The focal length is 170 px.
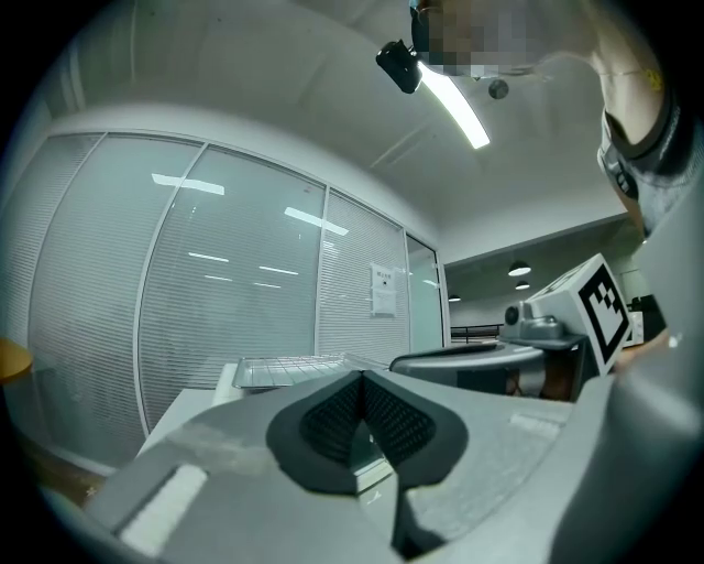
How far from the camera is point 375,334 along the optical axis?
1388 mm

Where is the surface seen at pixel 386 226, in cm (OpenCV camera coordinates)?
(34.8, -65.4, 175.2)

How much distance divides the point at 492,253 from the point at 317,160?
2440 millimetres

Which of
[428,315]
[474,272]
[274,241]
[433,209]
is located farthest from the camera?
[474,272]

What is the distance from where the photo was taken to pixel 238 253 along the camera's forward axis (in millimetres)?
868

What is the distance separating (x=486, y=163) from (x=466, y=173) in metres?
0.365

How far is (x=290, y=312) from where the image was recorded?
1008 mm

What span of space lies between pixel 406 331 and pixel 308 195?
5.132 ft

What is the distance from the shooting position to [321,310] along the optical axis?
113.8 centimetres

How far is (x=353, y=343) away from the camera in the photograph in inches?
48.87

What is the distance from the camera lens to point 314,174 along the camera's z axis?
1.271 metres

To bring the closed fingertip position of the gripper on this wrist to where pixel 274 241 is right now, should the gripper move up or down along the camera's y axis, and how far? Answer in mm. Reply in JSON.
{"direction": "up", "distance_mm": 343}

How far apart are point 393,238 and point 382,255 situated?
0.318 m

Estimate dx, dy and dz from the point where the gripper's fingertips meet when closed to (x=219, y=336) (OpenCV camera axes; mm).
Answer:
(-750, 226, 630)

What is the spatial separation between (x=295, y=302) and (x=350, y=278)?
48.9cm

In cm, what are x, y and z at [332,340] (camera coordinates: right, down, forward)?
(-15.9, 39.5, 114.3)

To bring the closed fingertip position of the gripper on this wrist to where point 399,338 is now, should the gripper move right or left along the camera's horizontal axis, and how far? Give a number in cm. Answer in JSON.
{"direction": "right", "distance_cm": 43.4}

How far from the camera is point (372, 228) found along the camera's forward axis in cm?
160.6

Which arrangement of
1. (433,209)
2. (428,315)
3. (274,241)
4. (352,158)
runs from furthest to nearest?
(433,209)
(428,315)
(352,158)
(274,241)

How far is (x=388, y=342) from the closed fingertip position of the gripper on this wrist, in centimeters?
146.5

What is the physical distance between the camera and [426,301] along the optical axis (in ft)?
6.571

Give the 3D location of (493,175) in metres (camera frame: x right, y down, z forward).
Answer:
(2.188, -1.743, 1.881)

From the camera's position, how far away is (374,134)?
1521 millimetres

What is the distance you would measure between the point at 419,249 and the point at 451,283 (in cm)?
298.5

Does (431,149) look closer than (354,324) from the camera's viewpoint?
No

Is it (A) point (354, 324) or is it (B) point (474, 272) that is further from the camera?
(B) point (474, 272)
